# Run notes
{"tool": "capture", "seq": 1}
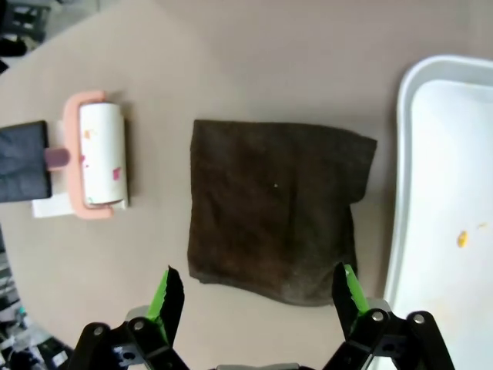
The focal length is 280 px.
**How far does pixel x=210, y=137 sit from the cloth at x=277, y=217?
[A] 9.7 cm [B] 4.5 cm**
A

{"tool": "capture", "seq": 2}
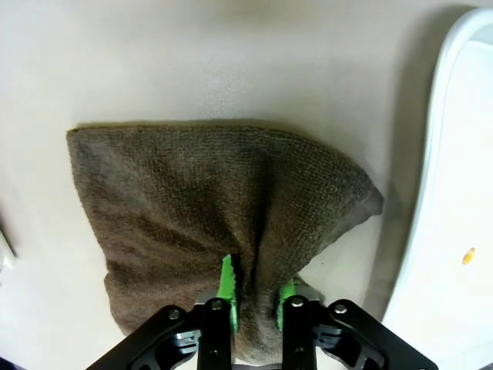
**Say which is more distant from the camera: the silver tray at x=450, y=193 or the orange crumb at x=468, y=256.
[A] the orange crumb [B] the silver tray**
A

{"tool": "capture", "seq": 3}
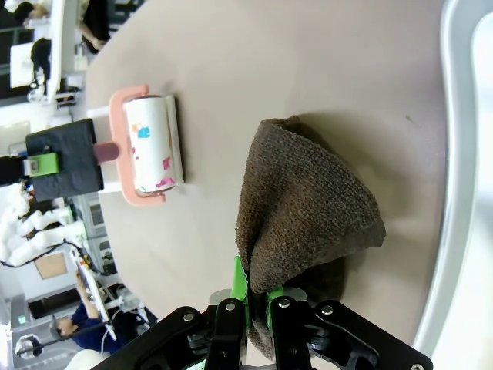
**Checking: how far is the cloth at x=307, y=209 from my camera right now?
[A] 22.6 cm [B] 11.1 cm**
B

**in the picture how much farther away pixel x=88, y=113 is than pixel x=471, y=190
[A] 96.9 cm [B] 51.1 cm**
B

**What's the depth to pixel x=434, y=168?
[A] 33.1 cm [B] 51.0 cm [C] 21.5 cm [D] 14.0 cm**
D

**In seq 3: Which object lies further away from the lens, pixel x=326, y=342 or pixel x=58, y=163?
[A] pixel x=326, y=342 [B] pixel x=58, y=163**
B

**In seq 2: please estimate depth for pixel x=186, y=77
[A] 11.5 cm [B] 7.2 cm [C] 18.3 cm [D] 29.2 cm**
A

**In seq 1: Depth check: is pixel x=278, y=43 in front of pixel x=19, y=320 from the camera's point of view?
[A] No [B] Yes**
B

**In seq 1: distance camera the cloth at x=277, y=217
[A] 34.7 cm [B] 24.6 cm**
B

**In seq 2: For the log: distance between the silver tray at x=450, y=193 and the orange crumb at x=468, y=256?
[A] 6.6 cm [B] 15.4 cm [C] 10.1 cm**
A

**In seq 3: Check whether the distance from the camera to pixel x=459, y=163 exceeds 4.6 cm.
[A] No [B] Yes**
B

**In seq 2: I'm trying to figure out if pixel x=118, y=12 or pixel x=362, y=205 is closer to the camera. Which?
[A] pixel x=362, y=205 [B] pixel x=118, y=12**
B

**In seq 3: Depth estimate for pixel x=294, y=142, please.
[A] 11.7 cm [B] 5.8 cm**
A

